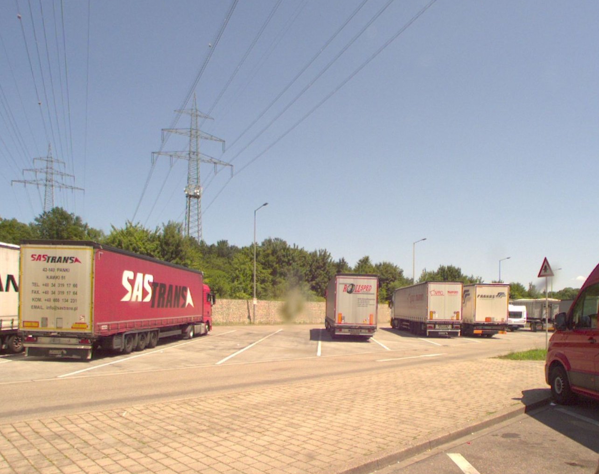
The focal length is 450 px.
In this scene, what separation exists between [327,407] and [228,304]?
41.1 m

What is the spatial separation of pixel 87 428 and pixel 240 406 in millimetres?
2327

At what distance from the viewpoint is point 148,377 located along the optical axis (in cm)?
1163

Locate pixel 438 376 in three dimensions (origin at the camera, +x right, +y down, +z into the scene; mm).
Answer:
(3353, 3265, 10336)

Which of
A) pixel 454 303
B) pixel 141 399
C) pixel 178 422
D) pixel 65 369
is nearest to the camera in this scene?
pixel 178 422

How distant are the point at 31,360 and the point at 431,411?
47.7 ft

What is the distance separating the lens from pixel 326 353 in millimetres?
19608

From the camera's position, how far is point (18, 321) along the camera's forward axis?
1521 centimetres

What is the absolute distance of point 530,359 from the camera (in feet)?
45.8

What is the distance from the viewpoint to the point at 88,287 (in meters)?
14.9

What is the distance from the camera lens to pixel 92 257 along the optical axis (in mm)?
15514

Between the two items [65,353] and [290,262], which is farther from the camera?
[290,262]

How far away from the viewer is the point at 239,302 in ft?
157

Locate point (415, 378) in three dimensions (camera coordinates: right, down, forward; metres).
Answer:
(2.66, 3.18, 9.86)

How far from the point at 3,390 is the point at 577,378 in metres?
11.3

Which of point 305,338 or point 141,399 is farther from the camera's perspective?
point 305,338

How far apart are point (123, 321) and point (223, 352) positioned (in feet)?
14.1

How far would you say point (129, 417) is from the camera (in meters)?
6.13

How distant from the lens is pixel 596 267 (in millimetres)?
6902

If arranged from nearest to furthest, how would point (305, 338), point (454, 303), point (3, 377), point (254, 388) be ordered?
point (254, 388) → point (3, 377) → point (305, 338) → point (454, 303)

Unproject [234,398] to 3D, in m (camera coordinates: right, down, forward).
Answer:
(-1.13, 2.76, 7.55)

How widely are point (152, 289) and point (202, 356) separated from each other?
14.5ft

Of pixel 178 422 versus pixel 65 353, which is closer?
pixel 178 422
